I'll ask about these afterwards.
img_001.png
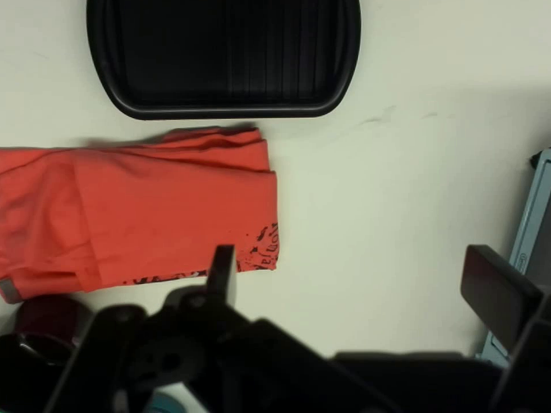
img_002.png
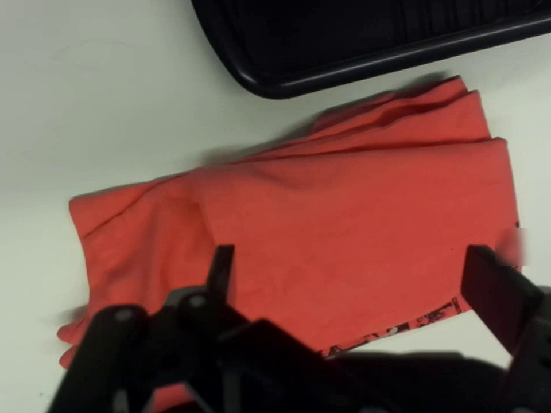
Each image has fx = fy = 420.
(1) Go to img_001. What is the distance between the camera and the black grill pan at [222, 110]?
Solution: approximately 42.7 cm
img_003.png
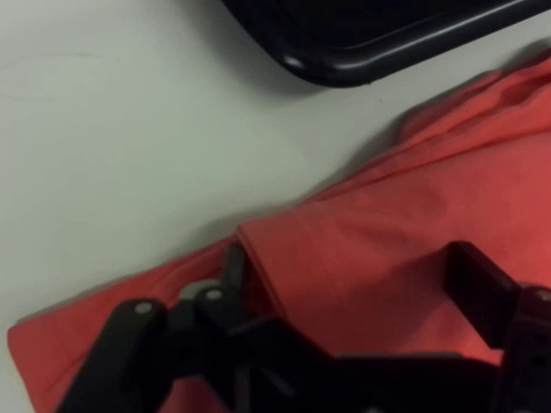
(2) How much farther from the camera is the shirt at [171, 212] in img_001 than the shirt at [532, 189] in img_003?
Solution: 29.7 cm
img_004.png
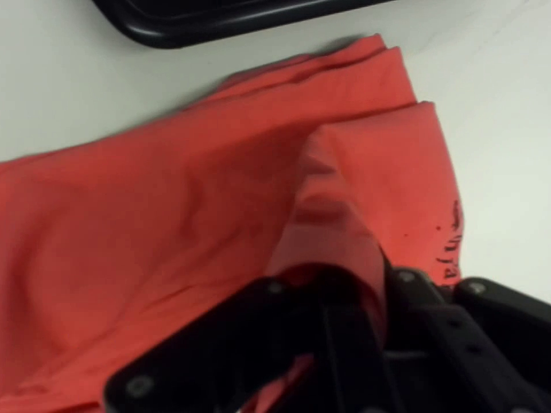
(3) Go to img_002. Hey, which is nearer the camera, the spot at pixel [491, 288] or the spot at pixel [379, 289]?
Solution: the spot at pixel [491, 288]
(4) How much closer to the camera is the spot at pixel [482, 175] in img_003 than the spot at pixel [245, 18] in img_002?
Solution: 11.1 cm
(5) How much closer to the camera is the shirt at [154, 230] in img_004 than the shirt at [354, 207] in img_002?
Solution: 4.9 cm
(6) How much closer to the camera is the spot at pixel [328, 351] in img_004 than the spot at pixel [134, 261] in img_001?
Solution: 39.2 cm
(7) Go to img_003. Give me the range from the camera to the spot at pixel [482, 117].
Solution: approximately 17.2 cm
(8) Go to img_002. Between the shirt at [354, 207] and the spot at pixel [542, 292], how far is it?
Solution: approximately 16.3 cm
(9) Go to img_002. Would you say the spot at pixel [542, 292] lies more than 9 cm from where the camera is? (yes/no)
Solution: yes
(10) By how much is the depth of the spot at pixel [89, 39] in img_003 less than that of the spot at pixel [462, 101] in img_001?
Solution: 31.3 cm
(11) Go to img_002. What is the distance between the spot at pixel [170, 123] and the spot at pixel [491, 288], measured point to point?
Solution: approximately 22.1 cm
